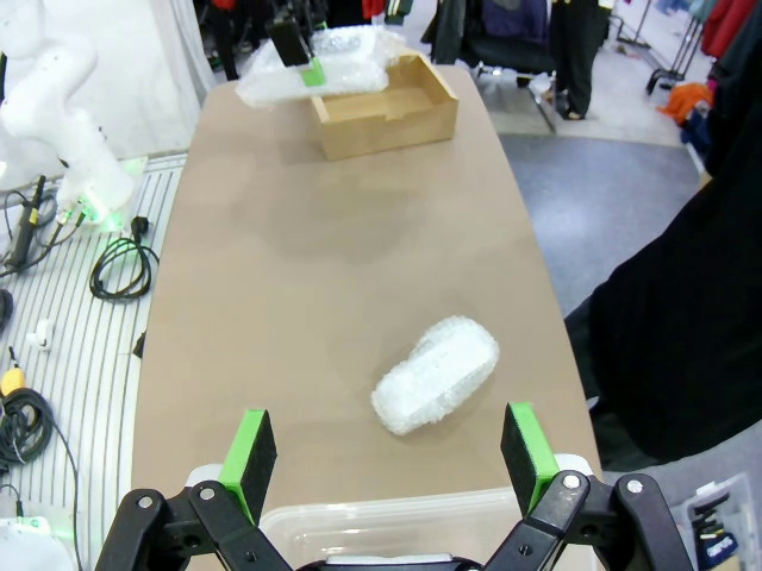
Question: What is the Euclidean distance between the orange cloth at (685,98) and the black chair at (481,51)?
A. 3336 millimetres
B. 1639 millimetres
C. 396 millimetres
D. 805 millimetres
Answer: B.

